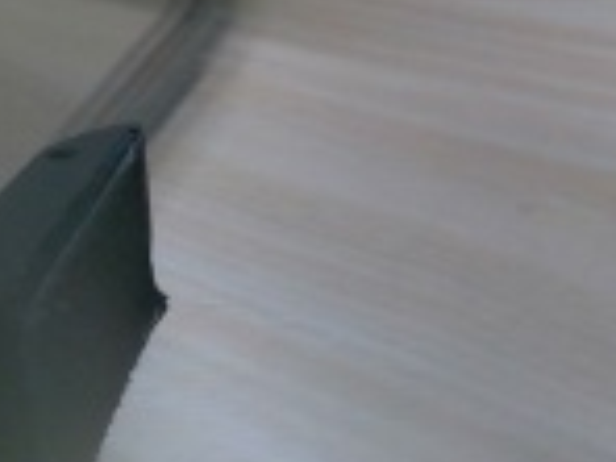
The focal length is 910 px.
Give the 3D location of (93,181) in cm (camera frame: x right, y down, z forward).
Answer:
(-2.0, -0.5, 8.6)

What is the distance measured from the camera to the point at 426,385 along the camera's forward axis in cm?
14.9

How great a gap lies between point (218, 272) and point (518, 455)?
61mm

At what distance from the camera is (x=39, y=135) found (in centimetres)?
19.3

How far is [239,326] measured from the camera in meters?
0.160

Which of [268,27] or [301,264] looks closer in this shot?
[301,264]

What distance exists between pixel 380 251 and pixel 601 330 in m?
0.040

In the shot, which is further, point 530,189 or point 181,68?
point 181,68

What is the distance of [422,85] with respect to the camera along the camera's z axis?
0.187 m

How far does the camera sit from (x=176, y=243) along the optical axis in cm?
17.2

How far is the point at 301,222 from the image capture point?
0.171m

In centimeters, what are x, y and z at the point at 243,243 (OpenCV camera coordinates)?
(-1.2, 0.2, 17.0)

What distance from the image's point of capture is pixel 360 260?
0.164m

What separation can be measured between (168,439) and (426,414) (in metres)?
0.041

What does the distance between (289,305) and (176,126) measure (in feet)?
0.166

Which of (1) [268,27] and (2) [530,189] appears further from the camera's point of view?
(1) [268,27]

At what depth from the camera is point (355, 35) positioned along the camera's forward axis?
7.81 inches

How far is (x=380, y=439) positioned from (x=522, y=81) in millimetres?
82

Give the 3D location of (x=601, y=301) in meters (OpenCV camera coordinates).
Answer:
(0.050, 0.012, 0.153)

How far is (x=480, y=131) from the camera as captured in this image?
0.584 feet

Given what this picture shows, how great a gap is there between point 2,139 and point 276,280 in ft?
0.234
